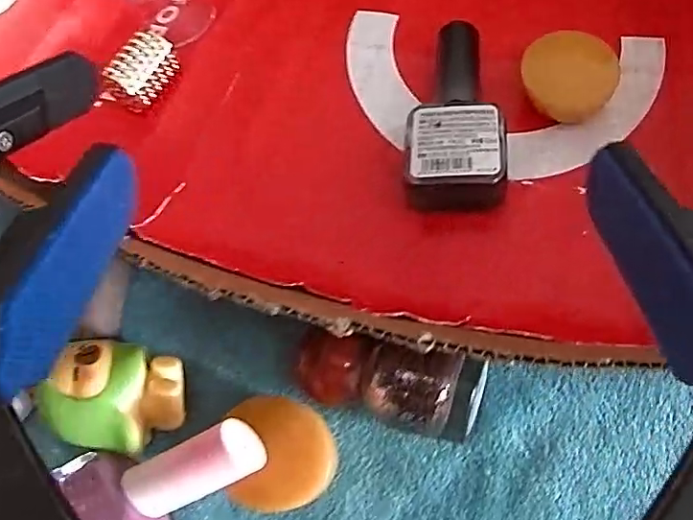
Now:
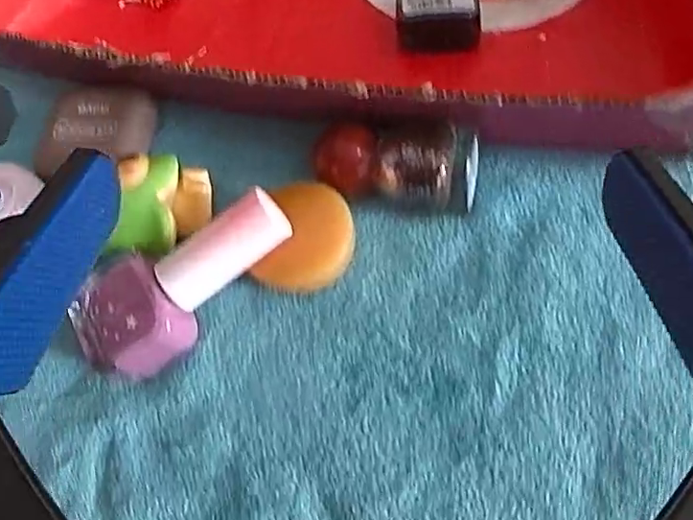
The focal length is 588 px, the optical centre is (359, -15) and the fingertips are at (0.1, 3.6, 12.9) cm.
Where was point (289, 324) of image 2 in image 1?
out of view
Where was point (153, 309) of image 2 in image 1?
[123, 517]
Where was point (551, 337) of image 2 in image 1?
out of view
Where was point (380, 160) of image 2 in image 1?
[371, 378]
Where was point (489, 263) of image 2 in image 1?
[487, 486]
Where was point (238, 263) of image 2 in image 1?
[208, 487]
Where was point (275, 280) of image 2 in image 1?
[249, 503]
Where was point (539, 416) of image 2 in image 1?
out of view
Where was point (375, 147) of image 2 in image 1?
[366, 361]
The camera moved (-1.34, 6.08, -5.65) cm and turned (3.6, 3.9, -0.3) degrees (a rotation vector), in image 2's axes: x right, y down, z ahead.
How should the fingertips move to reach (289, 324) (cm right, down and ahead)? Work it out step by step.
Same point in image 1: out of view, so can't triangulate
Estimated depth ≈ 15.9 cm
Right of the camera ≈ -2.2 cm
Down from the camera ≈ 10.5 cm
From the fingertips = (right, down, depth) − fingertips = (-2.2, 10.5, 15.9) − (0.1, 3.6, 12.9) = (-2.3, 6.9, 3.0) cm
Is that point where the fingertips would close? no
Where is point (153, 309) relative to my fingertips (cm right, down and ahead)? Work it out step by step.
Same point in image 1: (123, 517)
Lens distortion: too large to triangulate
Estimated depth ≈ 14.4 cm
Right of the camera ≈ -5.9 cm
Down from the camera ≈ 9.4 cm
From the fingertips = (right, down, depth) − fingertips = (-5.9, 9.4, 14.4) − (0.1, 3.6, 12.9) = (-6.0, 5.8, 1.5) cm
Is that point where the fingertips would close? no
